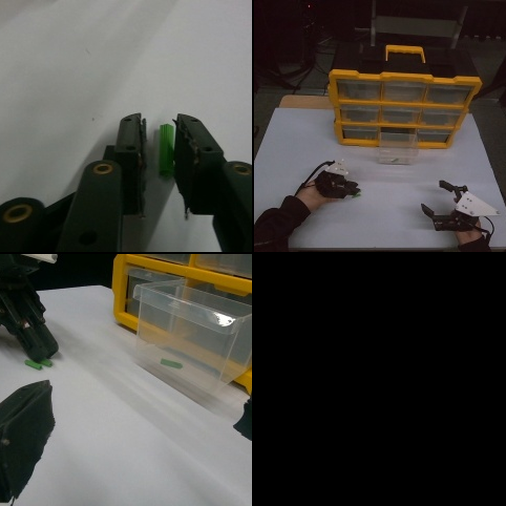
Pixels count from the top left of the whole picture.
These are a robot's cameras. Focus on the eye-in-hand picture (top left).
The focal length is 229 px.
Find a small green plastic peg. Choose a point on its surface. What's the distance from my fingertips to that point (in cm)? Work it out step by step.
Where the fingertips would meet: at (156, 141), depth ≈ 11.4 cm
Small green plastic peg: at (167, 150), depth ≈ 9.5 cm
Ahead = object depth − fingertip depth = 9.5 − 11.4 = -1.9 cm
Right of the fingertips ≈ 0.3 cm
Down from the fingertips ≈ 0.3 cm
Total distance = √(ahead² + right² + down²) = √((-1.9)² + 0.3² + 0.3²) = 1.9 cm
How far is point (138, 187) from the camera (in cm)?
7.6
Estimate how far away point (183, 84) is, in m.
0.136
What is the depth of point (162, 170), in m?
0.099
